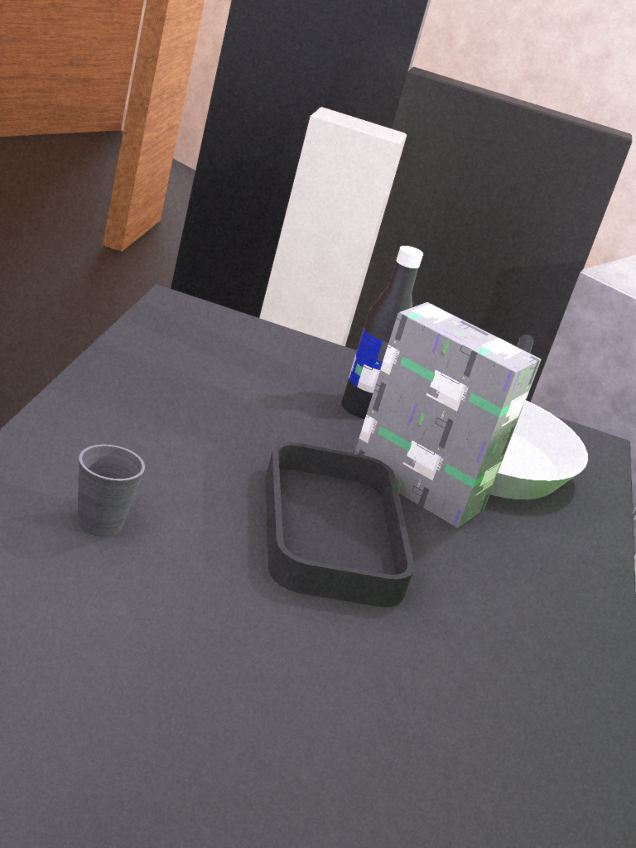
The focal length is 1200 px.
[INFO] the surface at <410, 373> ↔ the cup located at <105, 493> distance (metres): 0.40
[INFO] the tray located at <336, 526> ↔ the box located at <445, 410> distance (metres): 0.18
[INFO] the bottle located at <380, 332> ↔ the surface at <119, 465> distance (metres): 0.44
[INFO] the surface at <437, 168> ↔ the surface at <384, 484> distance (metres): 1.58
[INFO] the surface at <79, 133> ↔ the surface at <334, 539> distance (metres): 4.04
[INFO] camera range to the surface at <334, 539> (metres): 1.31
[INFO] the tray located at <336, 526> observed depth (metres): 1.33
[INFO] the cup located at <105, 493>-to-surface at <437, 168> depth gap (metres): 1.64
